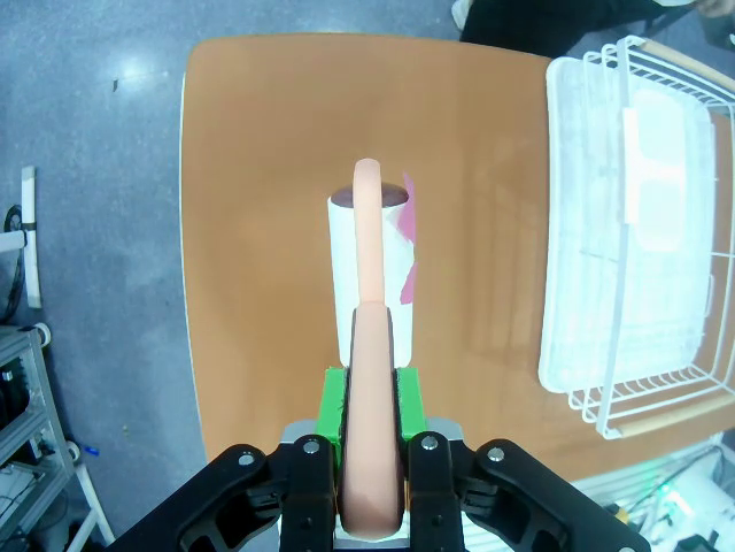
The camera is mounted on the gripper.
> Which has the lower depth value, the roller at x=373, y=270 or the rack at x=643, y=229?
The roller
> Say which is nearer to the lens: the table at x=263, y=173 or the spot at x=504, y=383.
The table at x=263, y=173
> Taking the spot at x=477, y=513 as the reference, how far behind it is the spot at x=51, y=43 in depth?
0.878 m
